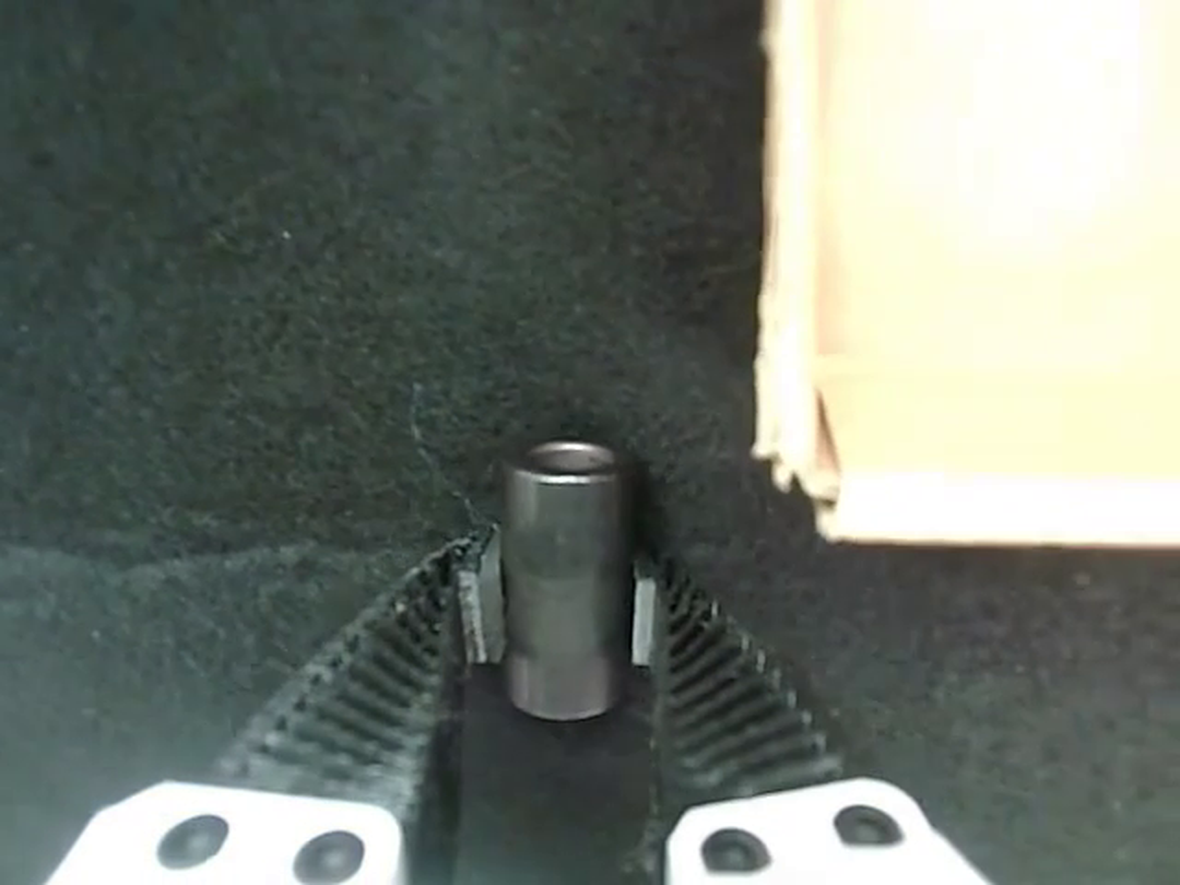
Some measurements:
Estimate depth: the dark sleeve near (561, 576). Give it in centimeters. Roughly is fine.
12
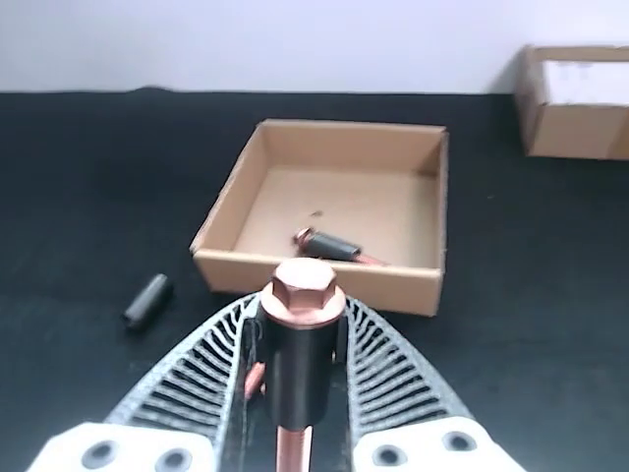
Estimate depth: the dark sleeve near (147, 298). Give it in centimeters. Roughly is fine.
32
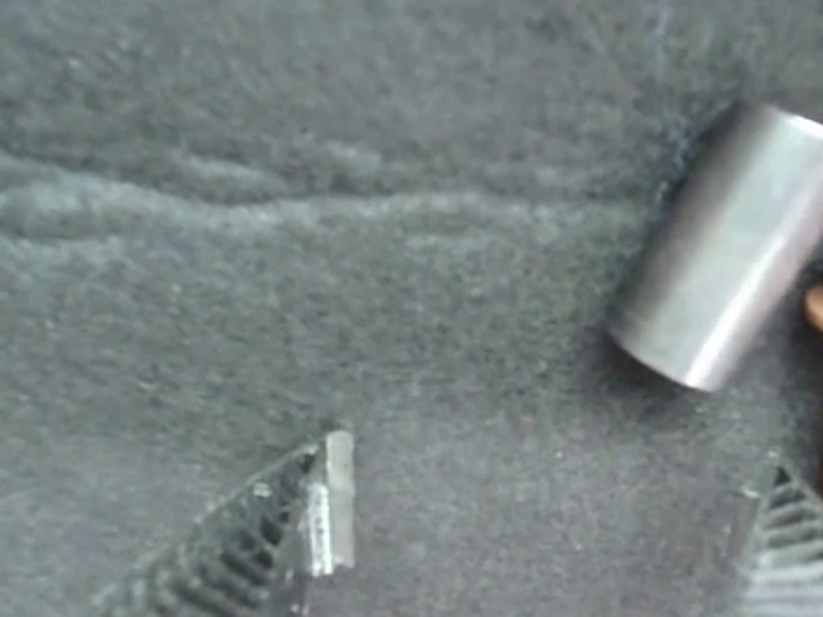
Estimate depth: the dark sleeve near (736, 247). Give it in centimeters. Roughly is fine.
11
